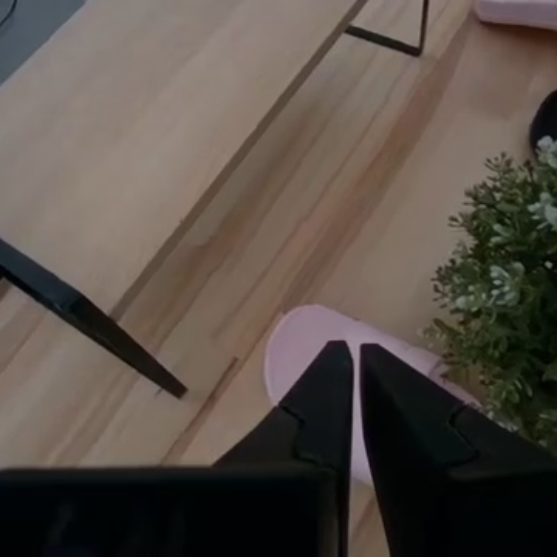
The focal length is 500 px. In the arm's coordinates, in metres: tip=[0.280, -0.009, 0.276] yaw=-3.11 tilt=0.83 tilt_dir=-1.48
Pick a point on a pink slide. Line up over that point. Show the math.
Pink slide: at (311, 325)
Going straight down, the gripper lands at: (352, 492)
Error right in the picture ≈ -0.026 m
Error up in the picture ≈ 0.118 m
Picture right, in the arm's axes = (cos(yaw), sin(yaw)) = (cos(-3.11), sin(-3.11)) = (-1.000, -0.032)
Picture up, in the arm's axes = (-sin(yaw), cos(yaw)) = (0.032, -1.000)
Move = error right * picture right + error up * picture up = -0.026 * (-1.000, -0.032) + 0.118 * (0.032, -1.000) = (0.030, -0.117) m
New position = tip + move = (0.280, -0.009) + (0.030, -0.117) = (0.310, -0.126) m
Length of the move = sqrt(0.030^2 + (-0.117)^2) = 0.121 m
Lined up before moving (within 0.02 m)? 0.121 >= 0.02, so no
